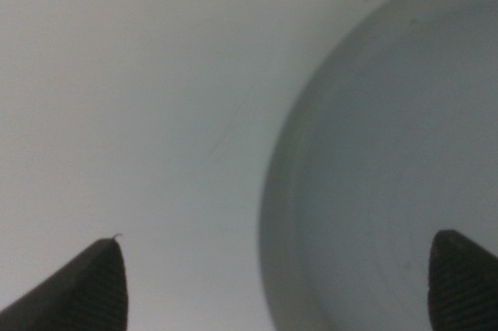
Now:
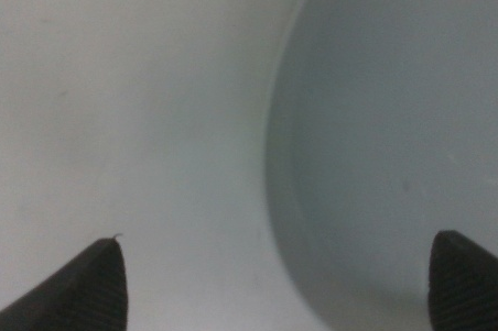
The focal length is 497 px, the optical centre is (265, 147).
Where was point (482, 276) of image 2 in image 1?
on the gripper
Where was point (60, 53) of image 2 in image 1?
out of view
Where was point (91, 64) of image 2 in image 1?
out of view
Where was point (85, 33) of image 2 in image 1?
out of view
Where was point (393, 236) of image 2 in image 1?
out of view
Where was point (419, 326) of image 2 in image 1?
out of view
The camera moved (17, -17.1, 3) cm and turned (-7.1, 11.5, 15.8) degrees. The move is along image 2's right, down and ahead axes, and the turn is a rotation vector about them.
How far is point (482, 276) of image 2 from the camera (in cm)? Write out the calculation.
Same point in image 1: it moves with the camera, so can't triangulate
Depth: about 9.3 cm
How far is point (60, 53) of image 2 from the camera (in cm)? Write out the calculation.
Same point in image 1: out of view, so can't triangulate
Depth: about 13.1 cm
